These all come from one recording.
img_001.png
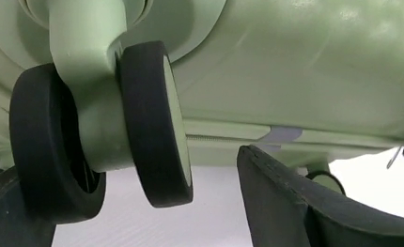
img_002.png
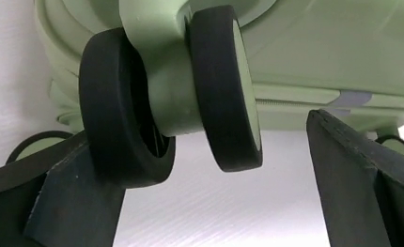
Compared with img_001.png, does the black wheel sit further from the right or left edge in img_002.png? left
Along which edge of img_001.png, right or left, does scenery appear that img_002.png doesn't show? right
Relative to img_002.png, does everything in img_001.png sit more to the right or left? left
